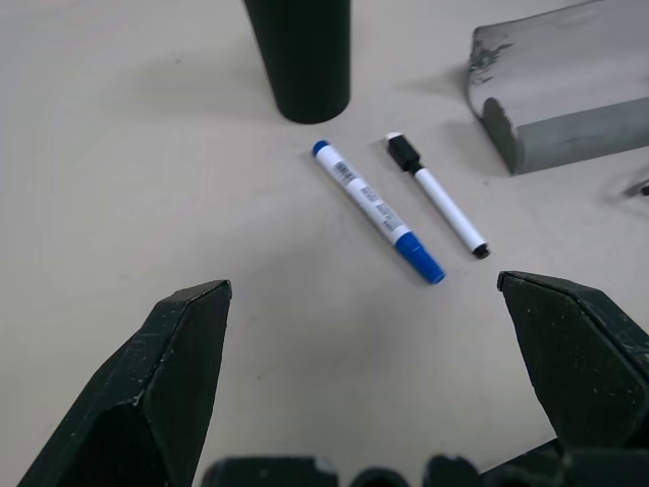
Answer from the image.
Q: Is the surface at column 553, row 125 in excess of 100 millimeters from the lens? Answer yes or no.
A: yes
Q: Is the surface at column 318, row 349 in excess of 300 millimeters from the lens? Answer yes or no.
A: no
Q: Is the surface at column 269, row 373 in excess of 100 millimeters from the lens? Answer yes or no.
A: yes
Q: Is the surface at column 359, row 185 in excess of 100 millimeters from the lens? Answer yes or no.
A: yes
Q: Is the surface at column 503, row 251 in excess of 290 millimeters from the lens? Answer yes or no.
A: no
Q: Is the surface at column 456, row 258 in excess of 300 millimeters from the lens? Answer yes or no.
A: no
